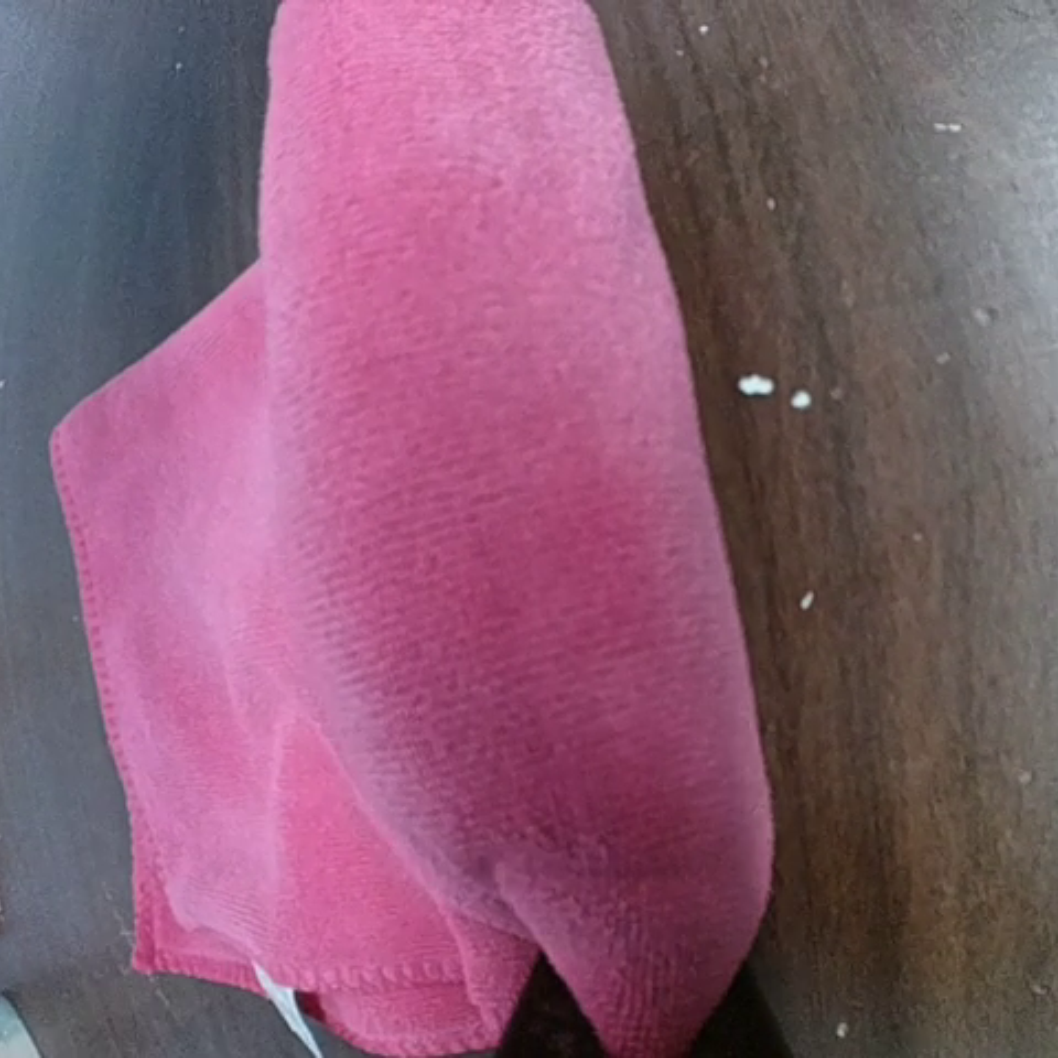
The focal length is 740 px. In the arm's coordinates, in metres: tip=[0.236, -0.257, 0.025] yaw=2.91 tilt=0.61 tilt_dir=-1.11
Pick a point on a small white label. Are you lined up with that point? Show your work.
Small white label: at (281, 997)
Where the gripper would land, going straight down: (689, 890)
Gap right in the picture: about -0.082 m
Gap up in the picture: about -0.040 m
Picture right, in the arm's axes = (cos(yaw), sin(yaw)) = (cos(2.91), sin(2.91)) = (-0.973, 0.230)
Picture up, in the arm's axes = (-sin(yaw), cos(yaw)) = (-0.230, -0.973)
Move = gap right * picture right + gap up * picture up = -0.082 * (-0.973, 0.230) + (-0.040) * (-0.230, -0.973) = (0.089, 0.020) m
New position = tip + move = (0.236, -0.257) + (0.089, 0.020) = (0.325, -0.237) m
Length of the move = sqrt(0.089^2 + 0.020^2) = 0.091 m
Lined up (within 0.02 m)? 0.091 >= 0.02, so no
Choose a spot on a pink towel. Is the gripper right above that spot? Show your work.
Pink towel: at (408, 600)
Where the gripper would land, going straight down: (689, 890)
Gap right in the picture: about -0.010 m
Gap up in the picture: about 0.047 m
Picture right, in the arm's axes = (cos(yaw), sin(yaw)) = (cos(2.91), sin(2.91)) = (-0.973, 0.230)
Picture up, in the arm's axes = (-sin(yaw), cos(yaw)) = (-0.230, -0.973)
Move = gap right * picture right + gap up * picture up = -0.010 * (-0.973, 0.230) + 0.047 * (-0.230, -0.973) = (-0.001, -0.048) m
New position = tip + move = (0.236, -0.257) + (-0.001, -0.048) = (0.235, -0.305) m
Length of the move = sqrt((-0.001)^2 + (-0.048)^2) = 0.048 m
Lined up (within 0.02 m)? 0.048 >= 0.02, so no
